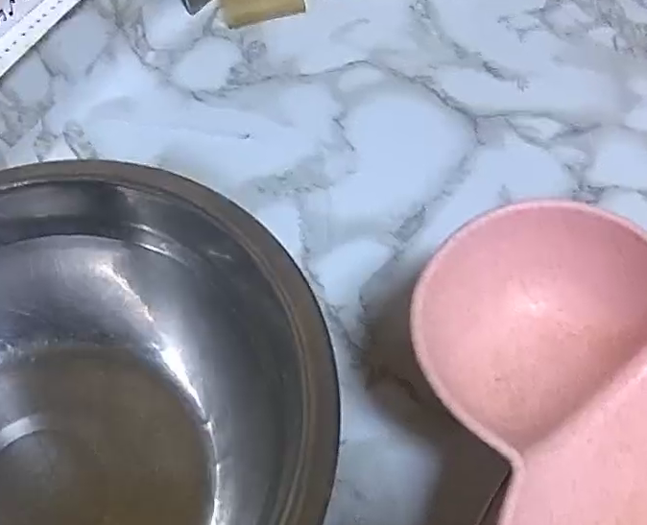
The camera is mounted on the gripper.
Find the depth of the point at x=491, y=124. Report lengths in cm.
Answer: The depth is 30.4 centimeters.
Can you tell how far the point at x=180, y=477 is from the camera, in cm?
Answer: 18.1 centimeters.
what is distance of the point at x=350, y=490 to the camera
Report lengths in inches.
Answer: Looks like 8.0 inches.
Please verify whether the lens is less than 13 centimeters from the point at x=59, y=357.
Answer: no
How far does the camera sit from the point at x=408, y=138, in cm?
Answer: It's 30.1 centimeters away.
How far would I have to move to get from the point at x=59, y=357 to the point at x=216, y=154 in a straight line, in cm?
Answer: I get 13.2 centimeters.
